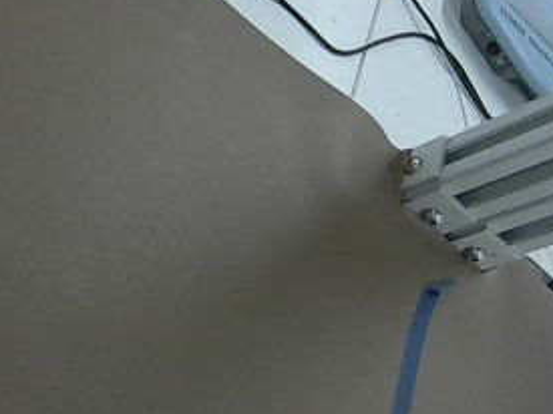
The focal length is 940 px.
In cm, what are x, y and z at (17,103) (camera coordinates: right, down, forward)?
(-10.6, -4.3, 37.9)

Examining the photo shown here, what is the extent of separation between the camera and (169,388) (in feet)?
1.232

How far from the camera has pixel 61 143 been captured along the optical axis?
386mm

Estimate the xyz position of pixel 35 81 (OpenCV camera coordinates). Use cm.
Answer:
(-10.2, -5.3, 38.9)

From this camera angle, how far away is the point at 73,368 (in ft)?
1.152

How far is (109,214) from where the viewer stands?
38.9 cm

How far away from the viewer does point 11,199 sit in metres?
0.361

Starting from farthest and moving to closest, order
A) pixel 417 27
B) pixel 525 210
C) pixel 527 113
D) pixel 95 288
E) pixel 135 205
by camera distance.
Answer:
pixel 417 27, pixel 525 210, pixel 527 113, pixel 135 205, pixel 95 288

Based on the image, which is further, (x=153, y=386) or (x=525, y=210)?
(x=525, y=210)

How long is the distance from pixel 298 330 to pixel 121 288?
3.71 inches

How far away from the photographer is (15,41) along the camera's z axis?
0.390 meters

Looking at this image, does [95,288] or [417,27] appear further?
[417,27]

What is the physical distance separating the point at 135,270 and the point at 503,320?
0.245 metres

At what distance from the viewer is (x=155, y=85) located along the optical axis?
1.419 ft

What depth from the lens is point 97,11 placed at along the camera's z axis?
42.6 cm

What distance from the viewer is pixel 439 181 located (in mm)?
506

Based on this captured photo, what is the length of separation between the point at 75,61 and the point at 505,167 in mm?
226

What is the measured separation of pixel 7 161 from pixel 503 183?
26.4cm

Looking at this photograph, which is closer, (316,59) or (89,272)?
(89,272)

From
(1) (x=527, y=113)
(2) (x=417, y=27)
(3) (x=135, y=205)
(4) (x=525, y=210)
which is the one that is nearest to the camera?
(3) (x=135, y=205)

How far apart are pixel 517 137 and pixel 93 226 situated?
0.711 feet

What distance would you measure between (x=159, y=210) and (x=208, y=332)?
0.188 feet

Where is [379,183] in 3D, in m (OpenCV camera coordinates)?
(0.055, -0.013, 0.512)
